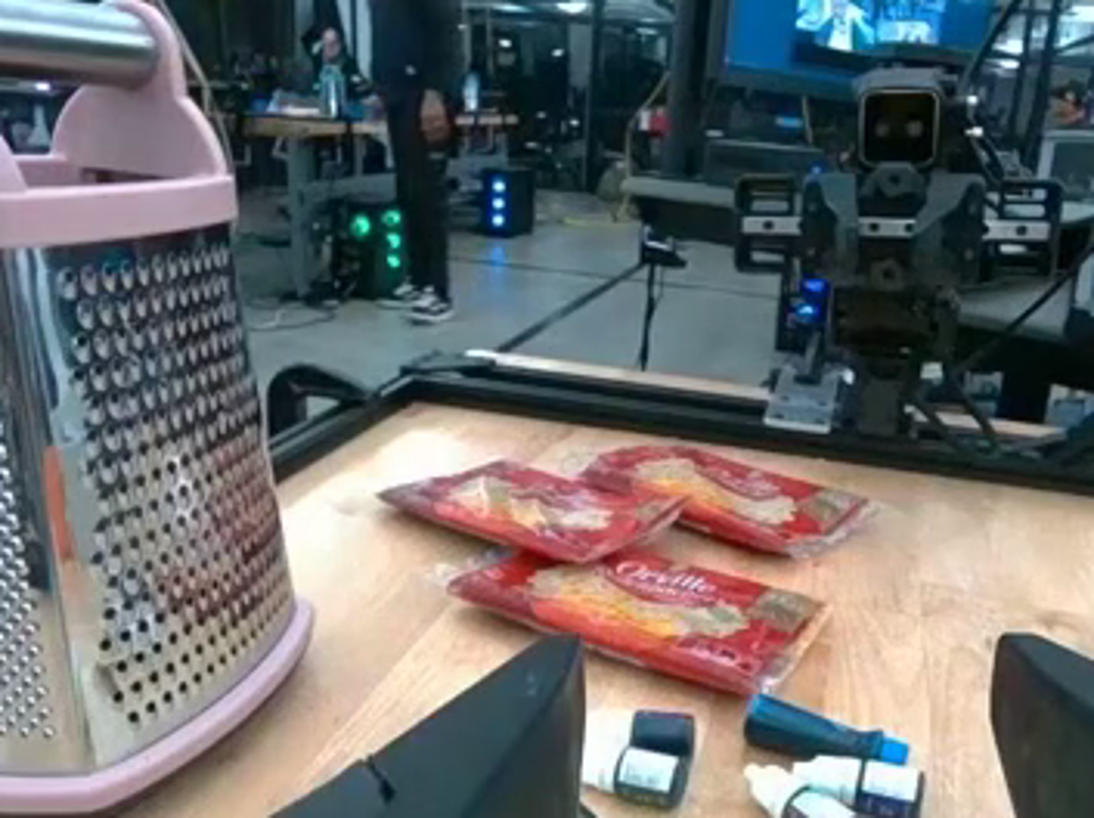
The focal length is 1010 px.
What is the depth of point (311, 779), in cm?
36.7
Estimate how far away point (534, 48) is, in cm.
470.3
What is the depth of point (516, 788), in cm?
7.8
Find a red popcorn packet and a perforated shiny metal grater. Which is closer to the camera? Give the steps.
Red popcorn packet: at (757, 509), depth ~ 61.7 cm
Perforated shiny metal grater: at (82, 624), depth ~ 31.1 cm
Compare the depths: 31.1 < 61.7
Closer to the camera: perforated shiny metal grater
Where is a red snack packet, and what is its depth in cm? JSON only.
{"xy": [522, 509], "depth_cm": 56.1}
